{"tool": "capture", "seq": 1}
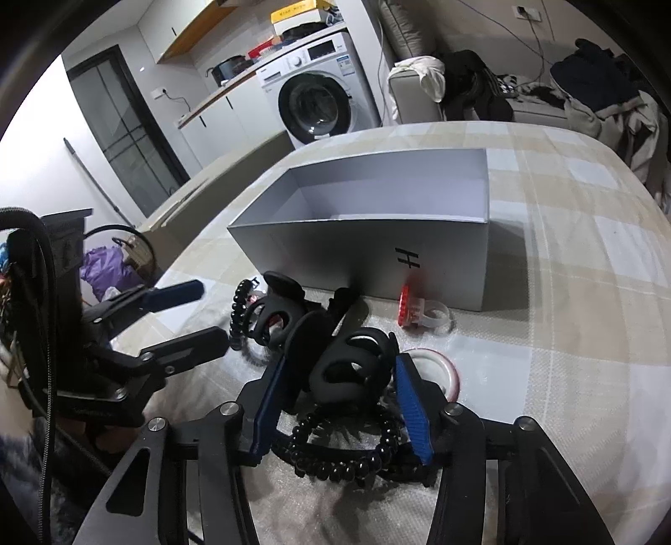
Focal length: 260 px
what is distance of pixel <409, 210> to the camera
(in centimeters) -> Roughly 21.8 centimetres.
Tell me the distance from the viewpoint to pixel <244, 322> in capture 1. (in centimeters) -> Roughly 16.4 centimetres.
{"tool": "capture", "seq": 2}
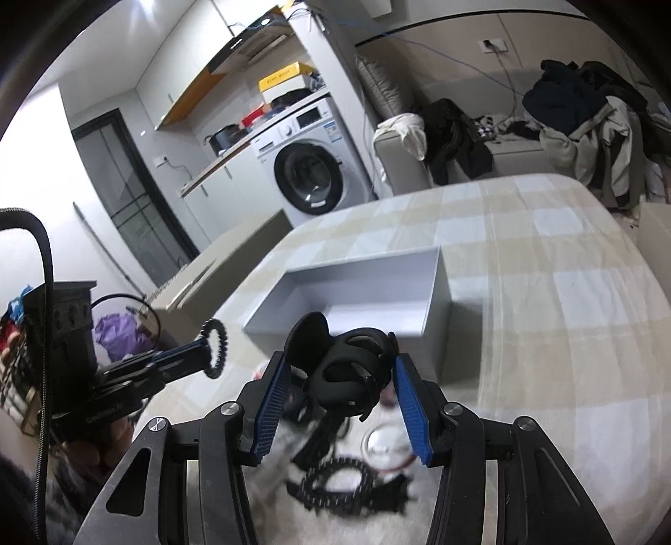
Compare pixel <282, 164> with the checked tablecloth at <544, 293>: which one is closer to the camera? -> The checked tablecloth at <544, 293>.
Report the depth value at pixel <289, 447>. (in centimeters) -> Roughly 19.0 centimetres.
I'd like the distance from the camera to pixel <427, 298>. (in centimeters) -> Roughly 25.3 centimetres.
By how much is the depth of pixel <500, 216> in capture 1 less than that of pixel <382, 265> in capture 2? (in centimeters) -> 6.4 centimetres.
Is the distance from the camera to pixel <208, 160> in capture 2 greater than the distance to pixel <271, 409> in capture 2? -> Yes.
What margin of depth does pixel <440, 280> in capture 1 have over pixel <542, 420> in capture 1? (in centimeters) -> Roughly 4.8 centimetres.
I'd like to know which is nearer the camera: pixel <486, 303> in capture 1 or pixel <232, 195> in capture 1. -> Pixel <486, 303> in capture 1.
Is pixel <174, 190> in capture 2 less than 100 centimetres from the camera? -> No.
